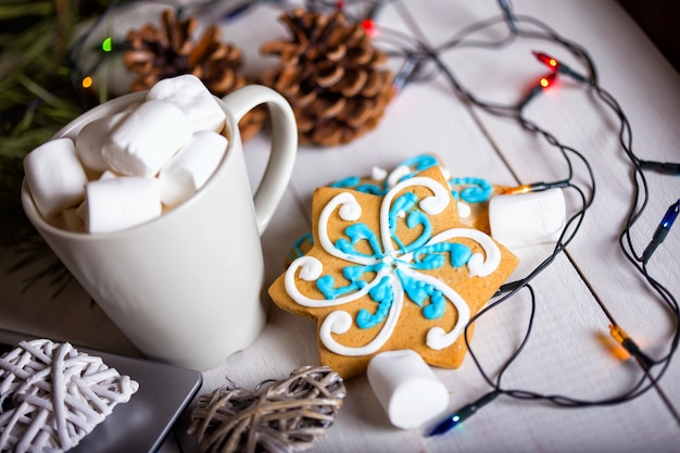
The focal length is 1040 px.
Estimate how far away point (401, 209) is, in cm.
43.6
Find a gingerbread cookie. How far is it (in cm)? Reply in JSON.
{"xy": [391, 273], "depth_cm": 42.2}
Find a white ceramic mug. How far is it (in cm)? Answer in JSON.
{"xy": [187, 248], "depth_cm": 37.8}
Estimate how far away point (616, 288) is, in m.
0.425
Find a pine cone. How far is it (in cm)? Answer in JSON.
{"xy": [188, 60], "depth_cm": 51.4}
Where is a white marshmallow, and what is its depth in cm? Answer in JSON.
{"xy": [147, 139], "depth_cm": 36.8}
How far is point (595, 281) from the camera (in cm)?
42.9
